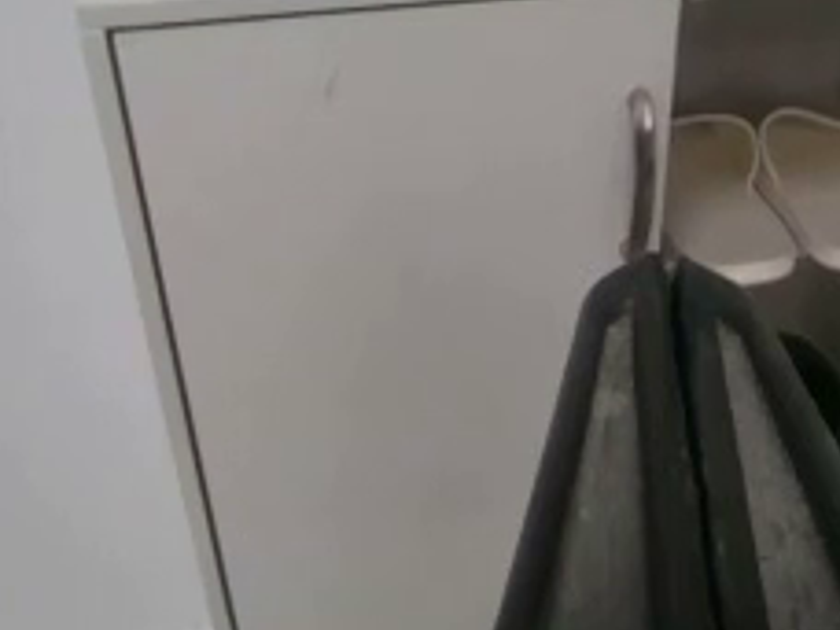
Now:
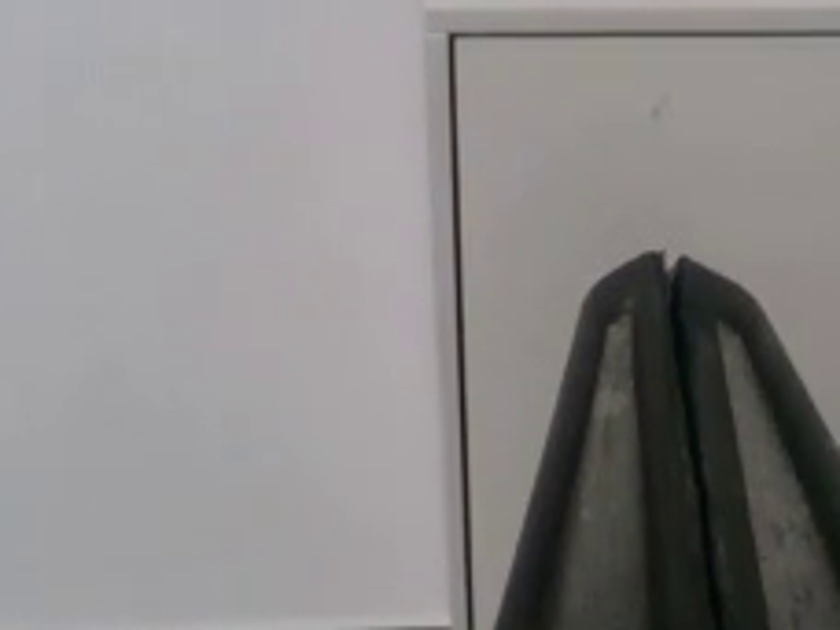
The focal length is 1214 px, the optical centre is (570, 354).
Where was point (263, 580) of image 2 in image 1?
[33, 622]
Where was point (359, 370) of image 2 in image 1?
[103, 391]
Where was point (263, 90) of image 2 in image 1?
out of view
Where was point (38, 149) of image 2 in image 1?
out of view
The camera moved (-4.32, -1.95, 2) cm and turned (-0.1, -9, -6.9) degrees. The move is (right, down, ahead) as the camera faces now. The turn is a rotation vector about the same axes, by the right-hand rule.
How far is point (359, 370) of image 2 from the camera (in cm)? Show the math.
In image 1: (103, 391)
Lens distortion: small
Corrected for the turn = (103, 391) rotated by (0.1, 9, 6.9) degrees = (310, 345)
Disparity in x = 310 − 359 = -49 px
Pixels from centre = 310 − 570 = -260 px
Depth = (focal length × move right − pixels from centre × move ahead) / disparity = (1214 × (-4.32) − (-260) × 2) / (-49) = (-5244.48 − (-520)) / (-49) = -4724.48 / (-49) = 96.4 cm
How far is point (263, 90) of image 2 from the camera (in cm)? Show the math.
In image 1: out of view, so can't triangulate
Estimated depth ≈ 80.1 cm
